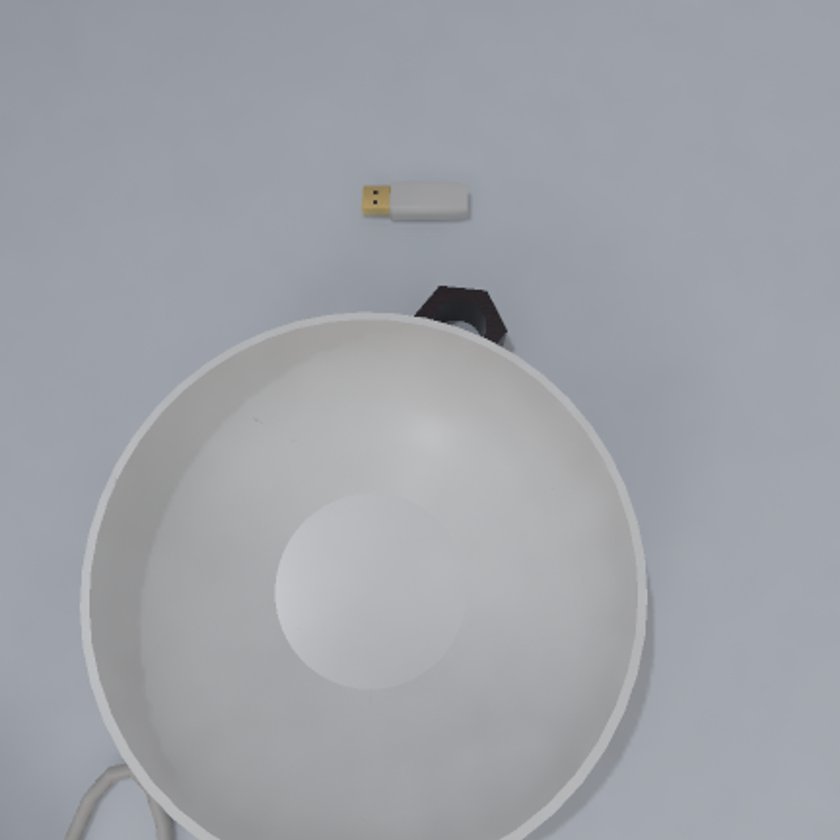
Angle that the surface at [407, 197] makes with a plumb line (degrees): 89 deg
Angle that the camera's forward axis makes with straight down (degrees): 19 deg
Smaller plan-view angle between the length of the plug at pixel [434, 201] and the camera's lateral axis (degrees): 1 deg
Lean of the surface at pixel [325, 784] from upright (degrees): 47 deg
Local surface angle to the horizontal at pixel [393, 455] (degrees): 27 deg
